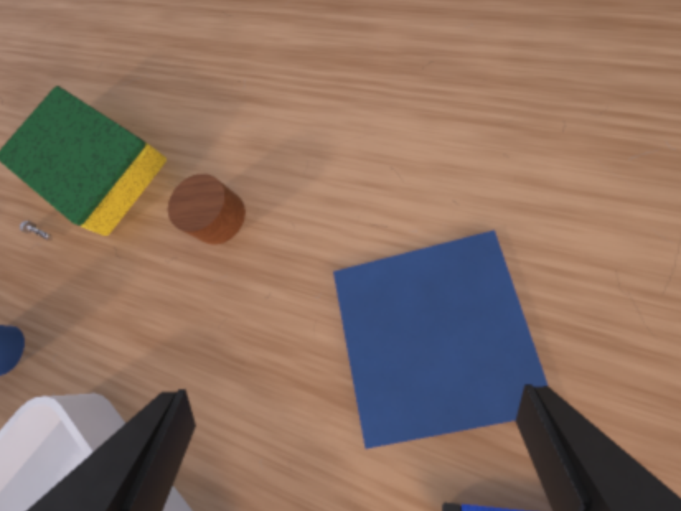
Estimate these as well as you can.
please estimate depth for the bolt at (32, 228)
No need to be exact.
approx. 31 cm

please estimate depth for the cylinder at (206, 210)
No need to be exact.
approx. 25 cm

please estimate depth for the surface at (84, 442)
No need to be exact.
approx. 22 cm

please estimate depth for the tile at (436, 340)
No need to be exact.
approx. 22 cm

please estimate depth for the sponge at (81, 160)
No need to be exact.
approx. 28 cm

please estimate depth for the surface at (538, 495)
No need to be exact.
approx. 19 cm

